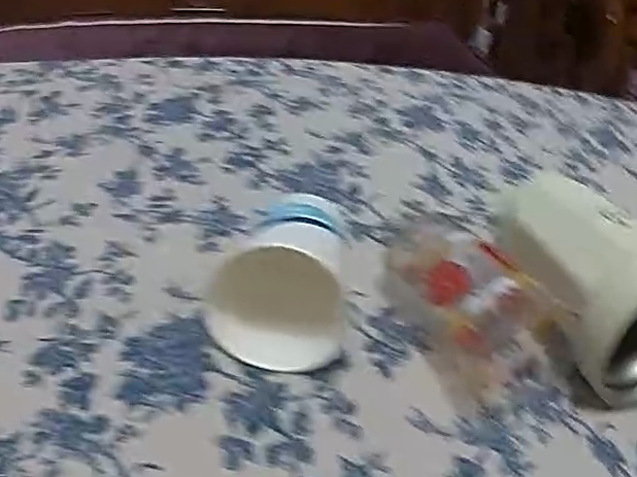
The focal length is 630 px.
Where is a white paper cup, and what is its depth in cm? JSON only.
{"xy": [278, 291], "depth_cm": 29.7}
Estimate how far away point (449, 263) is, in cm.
31.0
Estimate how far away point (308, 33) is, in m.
1.108
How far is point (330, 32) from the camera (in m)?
1.127
